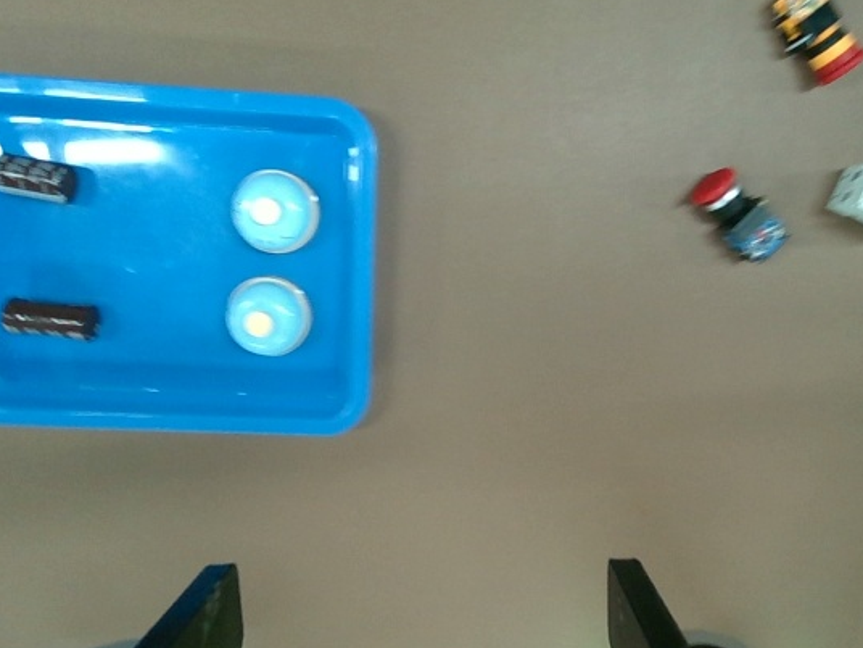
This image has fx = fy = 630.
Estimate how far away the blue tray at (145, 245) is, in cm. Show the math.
Physical size ≈ 26.3 cm
Edges: (153, 427), (163, 87)
Size in pixels = √((163 - 153)² + (427 - 87)²) = 340 px
Distance = focal length · physical size / size in pixels = 630 · 26.3 / 340 = 48.7 cm
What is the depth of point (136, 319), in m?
0.52
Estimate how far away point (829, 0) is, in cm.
47.0
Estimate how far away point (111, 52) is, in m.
0.47
